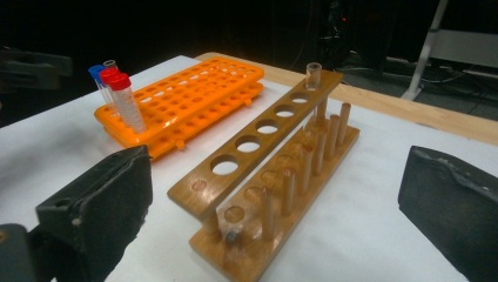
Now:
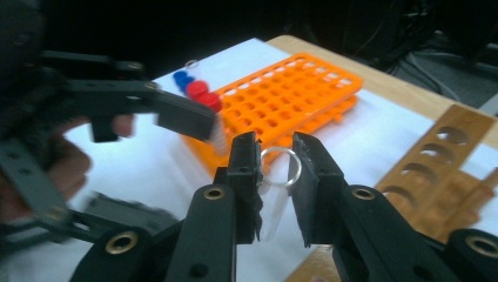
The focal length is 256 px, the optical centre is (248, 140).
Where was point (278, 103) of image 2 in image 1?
[192, 93]
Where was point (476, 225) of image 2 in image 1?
[349, 158]
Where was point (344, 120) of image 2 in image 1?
[254, 104]
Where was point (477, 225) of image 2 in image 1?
[349, 158]
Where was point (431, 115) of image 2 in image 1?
hidden
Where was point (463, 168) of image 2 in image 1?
hidden
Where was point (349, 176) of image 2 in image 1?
hidden
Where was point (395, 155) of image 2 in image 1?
hidden
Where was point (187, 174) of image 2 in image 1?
hidden
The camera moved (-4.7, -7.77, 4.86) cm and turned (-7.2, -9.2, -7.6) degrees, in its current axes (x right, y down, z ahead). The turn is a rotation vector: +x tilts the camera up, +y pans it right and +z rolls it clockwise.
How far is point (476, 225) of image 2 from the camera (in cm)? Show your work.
Match in image 1: (349, 158)
Lens distortion: small
With the camera's turn undone = (349, 158) rotated by (7.2, 9.2, 7.6) degrees = (398, 143)
Shift in y = 143 − 225 = -82 px
Pixels from centre = 143 − 140 = 3 px
Depth = (focal length × move down − pixels from centre × move ahead) ÷ shift = (256 × (-7.77) − 3 × 4.86) ÷ (-82) = (-1989.12 − 14.58) ÷ (-82) = -2003.7 ÷ (-82) = 24.4 cm
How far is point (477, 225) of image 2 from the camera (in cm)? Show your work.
Match in image 1: (349, 158)
Lens distortion: small
With the camera's turn undone = (349, 158) rotated by (7.2, 9.2, 7.6) degrees = (398, 143)
Shift in y = 143 − 225 = -82 px
Pixels from centre = 143 − 140 = 3 px
Depth = (focal length × move down − pixels from centre × move ahead) ÷ shift = (256 × (-7.77) − 3 × 4.86) ÷ (-82) = (-1989.12 − 14.58) ÷ (-82) = -2003.7 ÷ (-82) = 24.4 cm
